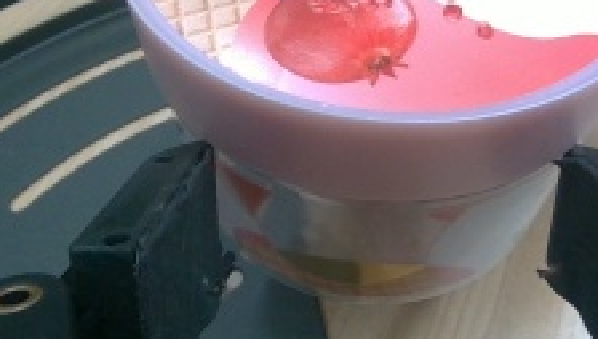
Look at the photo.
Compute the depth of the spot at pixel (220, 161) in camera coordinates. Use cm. 9.5 centimeters
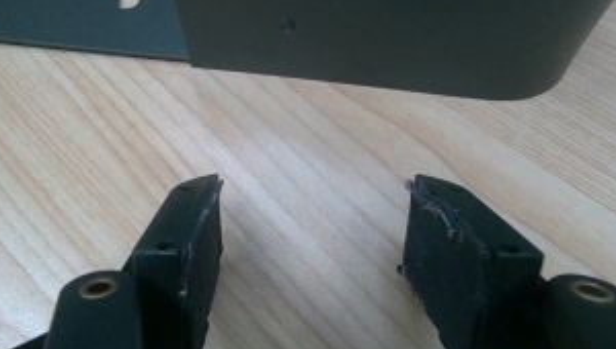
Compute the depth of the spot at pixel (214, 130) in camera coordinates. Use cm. 13.1 centimeters
